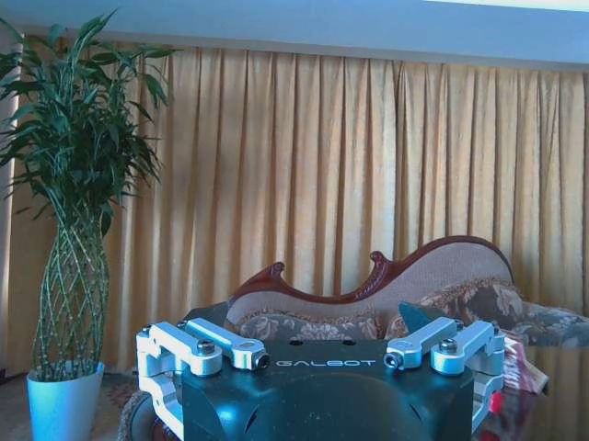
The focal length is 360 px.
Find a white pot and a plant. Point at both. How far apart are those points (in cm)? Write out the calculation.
White pot: at (62, 406), depth ≈ 167.4 cm
Plant: at (80, 149), depth ≈ 171.3 cm
Difference across the image ≈ 120.9 cm
Depth difference = 171.3 − 167.4 = 3.9 cm
Straight-line distance = √(difference across the image² + depth difference²) = √(120.9² + 3.9²) = 121.0 cm
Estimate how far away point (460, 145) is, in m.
2.693
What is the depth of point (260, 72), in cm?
257.5
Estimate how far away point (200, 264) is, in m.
2.540
